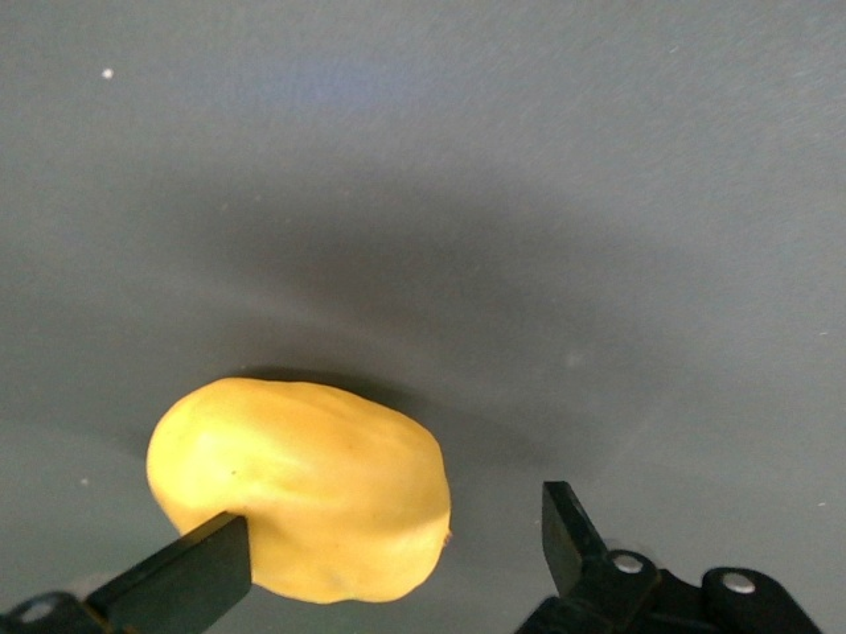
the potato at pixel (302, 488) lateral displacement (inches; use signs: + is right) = -0.9
